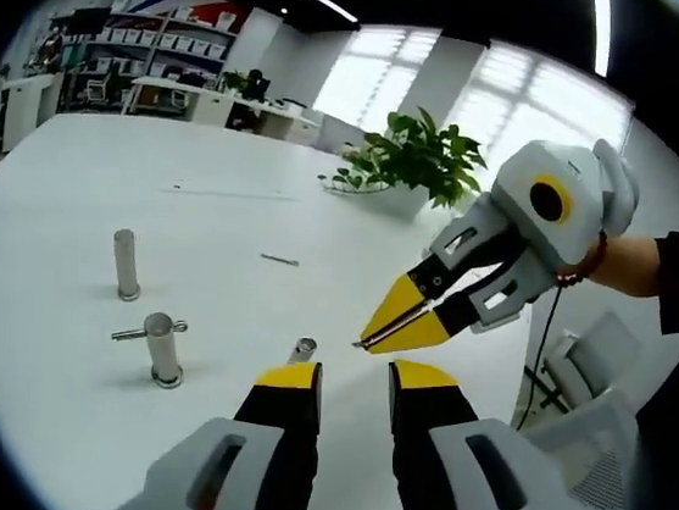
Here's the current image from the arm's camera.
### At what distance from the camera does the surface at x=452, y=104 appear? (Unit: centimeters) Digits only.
216.6

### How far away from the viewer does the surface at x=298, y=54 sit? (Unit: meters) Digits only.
4.243

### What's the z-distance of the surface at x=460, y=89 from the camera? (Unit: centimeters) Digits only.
208.2

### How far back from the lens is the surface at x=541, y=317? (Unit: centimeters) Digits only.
168.3

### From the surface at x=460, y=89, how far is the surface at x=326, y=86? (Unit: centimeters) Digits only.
250.3

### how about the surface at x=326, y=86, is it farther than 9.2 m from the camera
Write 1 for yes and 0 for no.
0

